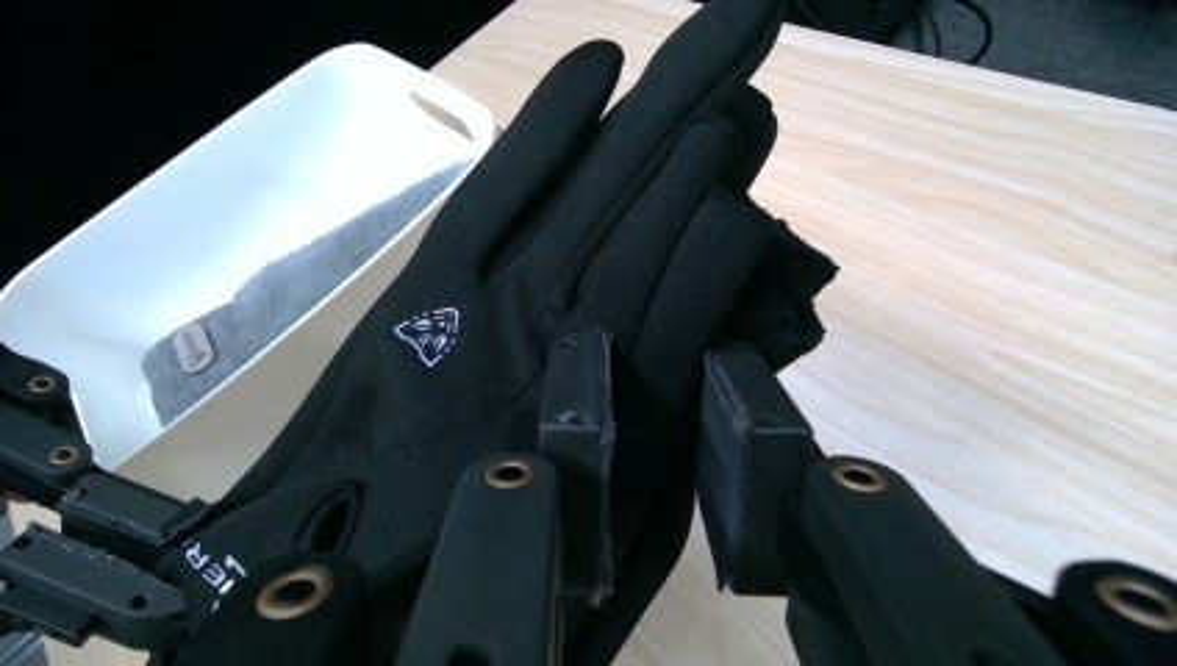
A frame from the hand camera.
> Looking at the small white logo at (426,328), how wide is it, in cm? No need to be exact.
The physical width of the small white logo at (426,328) comes out to 1 centimetre.
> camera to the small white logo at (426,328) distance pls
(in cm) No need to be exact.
From the viewpoint of this photo, the small white logo at (426,328) is 12 centimetres away.
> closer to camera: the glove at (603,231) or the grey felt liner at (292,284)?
Measured from the camera, the closer of the glove at (603,231) and the grey felt liner at (292,284) is the glove.
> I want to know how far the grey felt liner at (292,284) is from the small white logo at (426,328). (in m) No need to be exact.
The grey felt liner at (292,284) and the small white logo at (426,328) sit about 0.25 metres from each other.
